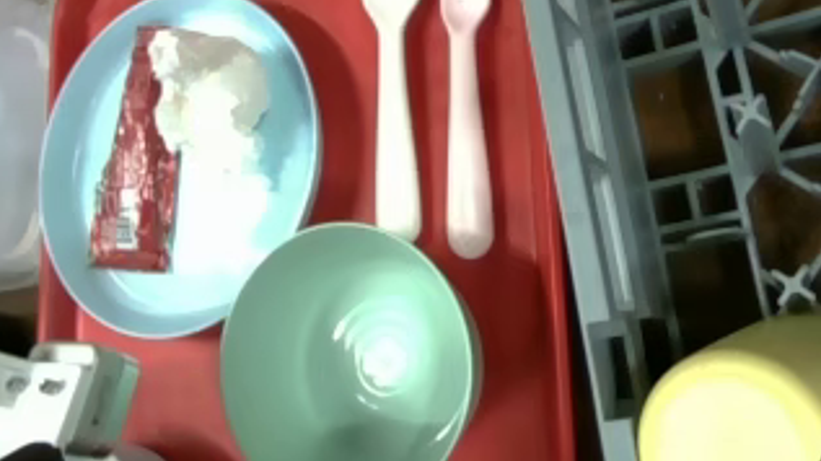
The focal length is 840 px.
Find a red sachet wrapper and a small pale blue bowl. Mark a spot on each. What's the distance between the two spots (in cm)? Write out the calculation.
Red sachet wrapper: pixel (141, 177), depth ≈ 44.8 cm
Small pale blue bowl: pixel (244, 216), depth ≈ 42.9 cm
Gap in the image plane ≈ 6.3 cm
Depth gap = 44.8 - 42.9 = 1.9 cm
Straight-line distance = √(gap in the image plane² + depth gap²) = √(6.3² + 1.9²) = 6.6 cm
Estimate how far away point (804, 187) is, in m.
0.314
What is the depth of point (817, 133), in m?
0.322
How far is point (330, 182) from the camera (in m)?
0.415
